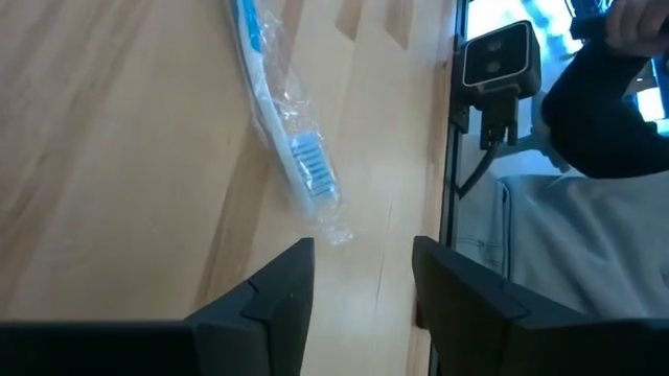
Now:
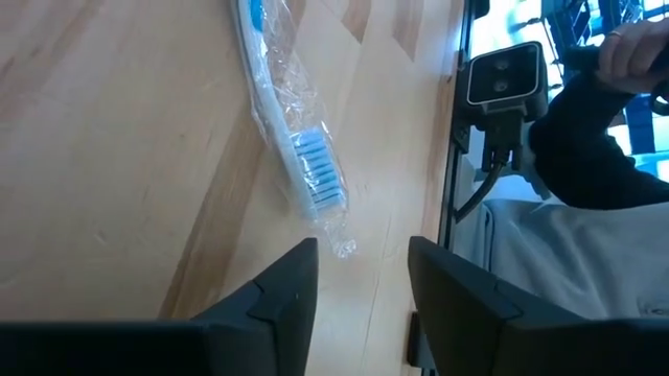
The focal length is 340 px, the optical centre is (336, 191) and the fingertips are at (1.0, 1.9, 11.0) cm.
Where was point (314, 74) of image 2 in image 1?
[309, 77]
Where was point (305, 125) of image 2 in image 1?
[300, 130]
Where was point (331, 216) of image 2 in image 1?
[326, 208]
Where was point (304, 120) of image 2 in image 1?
[299, 125]
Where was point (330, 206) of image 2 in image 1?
[324, 199]
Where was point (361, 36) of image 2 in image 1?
[354, 34]
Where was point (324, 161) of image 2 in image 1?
[318, 160]
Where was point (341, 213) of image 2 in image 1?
[335, 204]
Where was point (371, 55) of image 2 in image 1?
[364, 51]
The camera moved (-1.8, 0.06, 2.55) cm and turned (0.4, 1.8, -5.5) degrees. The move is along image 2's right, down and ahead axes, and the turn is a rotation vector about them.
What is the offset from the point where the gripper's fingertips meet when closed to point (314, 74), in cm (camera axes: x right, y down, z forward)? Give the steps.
In image 1: (309, 77)
Lens distortion: small
With the camera's turn undone = (309, 77) rotated by (-0.4, -1.8, 5.5) degrees = (309, 77)
Disparity in x = 309 - 314 = -5 px, too small to triangulate
Depth ≈ 12.1 cm
Right of the camera = (x - centre x) · depth / focal length = (314 - 336) · 12.1 / 340 = -0.8 cm
Down from the camera = (y - centre y) · depth / focal length = (74 - 191) · 12.1 / 340 = -4.2 cm
From the fingertips = (right, down, depth) - fingertips = (-0.8, -4.2, 12.1) - (1.0, 1.9, 11.0) = (-1.8, -6.1, 1.1) cm
Between the fingers? no
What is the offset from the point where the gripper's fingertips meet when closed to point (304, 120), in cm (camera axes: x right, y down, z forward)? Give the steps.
In image 1: (299, 125)
Lens distortion: small
With the camera's turn undone = (299, 125) rotated by (-0.4, -1.8, 5.5) degrees = (295, 123)
Disparity in x = 295 - 304 = -9 px, too small to triangulate
Depth ≈ 11.6 cm
Right of the camera = (x - centre x) · depth / focal length = (304 - 336) · 11.6 / 340 = -1.1 cm
Down from the camera = (y - centre y) · depth / focal length = (120 - 191) · 11.6 / 340 = -2.4 cm
From the fingertips = (right, down, depth) - fingertips = (-1.1, -2.4, 11.6) - (1.0, 1.9, 11.0) = (-2.1, -4.3, 0.6) cm
Between the fingers? no
